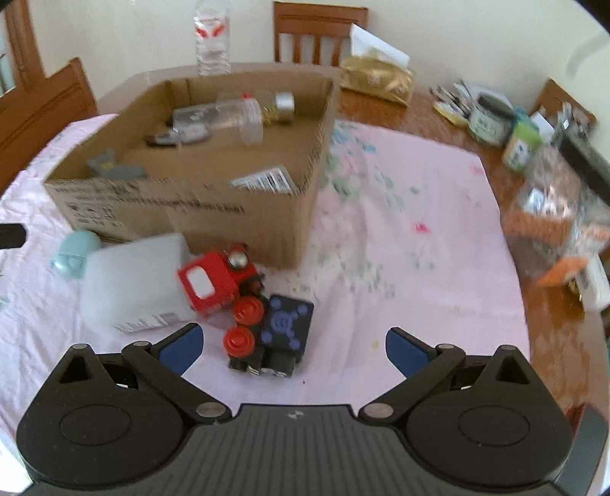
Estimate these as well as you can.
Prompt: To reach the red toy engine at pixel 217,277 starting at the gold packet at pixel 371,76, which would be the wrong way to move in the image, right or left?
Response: right

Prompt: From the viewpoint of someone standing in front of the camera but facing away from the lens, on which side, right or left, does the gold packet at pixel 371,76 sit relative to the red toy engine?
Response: right

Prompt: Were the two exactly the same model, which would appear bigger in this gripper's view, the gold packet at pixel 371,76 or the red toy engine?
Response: the red toy engine

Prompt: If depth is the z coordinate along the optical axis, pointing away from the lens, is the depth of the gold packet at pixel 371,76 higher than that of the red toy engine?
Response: yes

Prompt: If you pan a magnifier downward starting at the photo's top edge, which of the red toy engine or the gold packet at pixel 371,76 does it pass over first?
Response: the gold packet

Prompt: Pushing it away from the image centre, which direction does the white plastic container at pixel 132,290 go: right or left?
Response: left

